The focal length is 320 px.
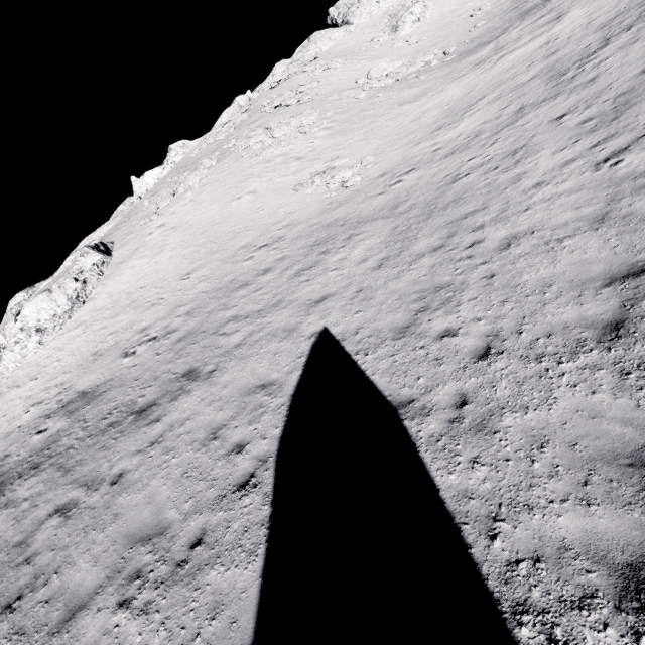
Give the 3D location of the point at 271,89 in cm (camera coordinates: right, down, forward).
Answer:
(-715, -3278, 4531)

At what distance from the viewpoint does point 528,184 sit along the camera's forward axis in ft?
36.4

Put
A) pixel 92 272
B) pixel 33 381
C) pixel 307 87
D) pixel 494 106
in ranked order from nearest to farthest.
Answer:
pixel 494 106 → pixel 33 381 → pixel 92 272 → pixel 307 87

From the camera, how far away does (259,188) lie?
24.4 meters

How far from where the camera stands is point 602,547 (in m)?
3.90

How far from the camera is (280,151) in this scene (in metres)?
27.2

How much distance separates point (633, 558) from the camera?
12.2 feet

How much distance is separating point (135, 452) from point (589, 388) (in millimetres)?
11218

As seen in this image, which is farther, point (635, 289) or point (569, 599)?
point (635, 289)

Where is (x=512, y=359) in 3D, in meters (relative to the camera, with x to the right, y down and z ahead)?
(3.82, 0.74, 6.48)

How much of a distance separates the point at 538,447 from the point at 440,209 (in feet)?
33.8

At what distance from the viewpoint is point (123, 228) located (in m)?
31.3

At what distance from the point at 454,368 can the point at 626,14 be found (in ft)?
79.6

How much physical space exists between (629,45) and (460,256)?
48.9ft

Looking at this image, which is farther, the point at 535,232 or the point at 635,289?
the point at 535,232

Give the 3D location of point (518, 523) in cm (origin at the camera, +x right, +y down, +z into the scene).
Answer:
(269, 276, 443)

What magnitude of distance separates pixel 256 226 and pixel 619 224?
695 inches

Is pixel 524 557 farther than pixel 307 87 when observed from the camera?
No

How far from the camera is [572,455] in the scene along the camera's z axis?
478 cm

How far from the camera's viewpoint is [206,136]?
41.8m

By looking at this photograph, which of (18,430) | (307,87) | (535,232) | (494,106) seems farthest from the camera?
(307,87)

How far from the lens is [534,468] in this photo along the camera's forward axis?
486cm

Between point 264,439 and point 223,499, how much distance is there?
4.88ft
